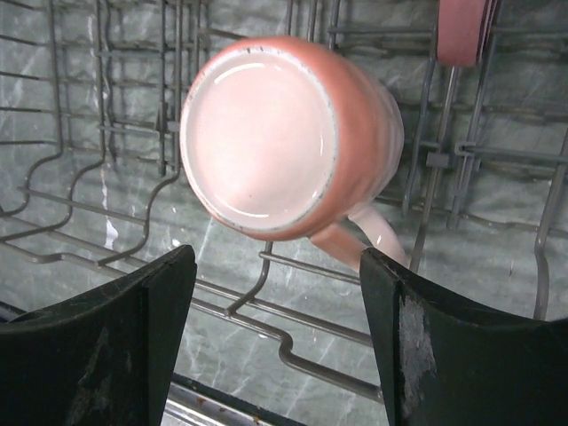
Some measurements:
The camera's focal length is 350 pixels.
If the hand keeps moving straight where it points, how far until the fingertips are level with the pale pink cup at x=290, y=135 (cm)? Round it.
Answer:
2
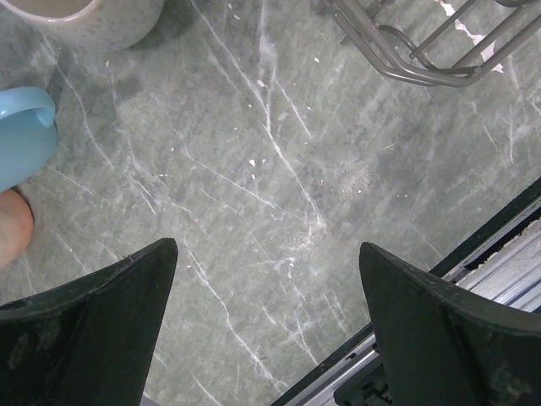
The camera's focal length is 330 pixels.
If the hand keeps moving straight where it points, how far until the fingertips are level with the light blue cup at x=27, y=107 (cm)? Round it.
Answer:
9
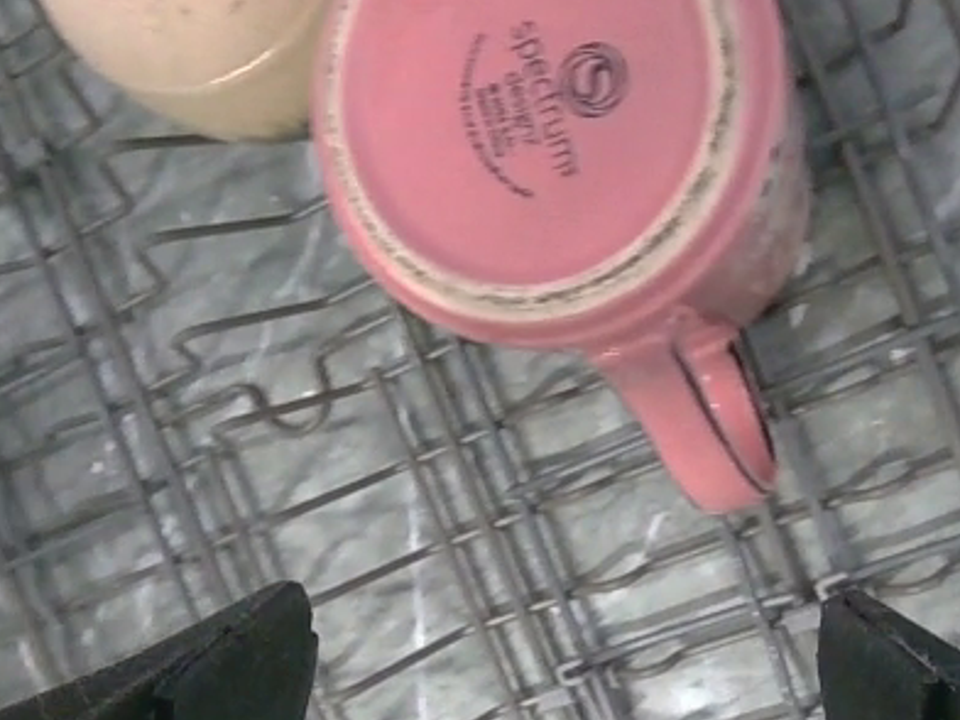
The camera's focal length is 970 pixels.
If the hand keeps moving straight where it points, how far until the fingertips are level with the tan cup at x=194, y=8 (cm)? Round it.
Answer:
14
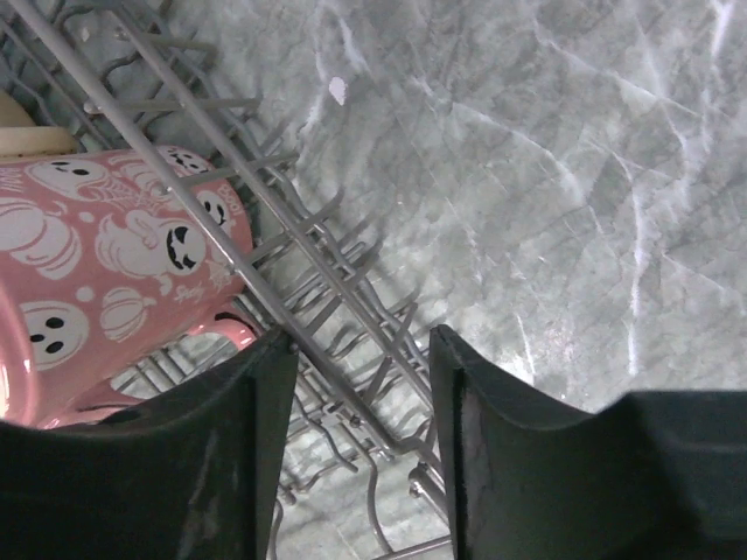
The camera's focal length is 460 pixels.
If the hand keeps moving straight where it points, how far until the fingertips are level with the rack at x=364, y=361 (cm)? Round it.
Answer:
4
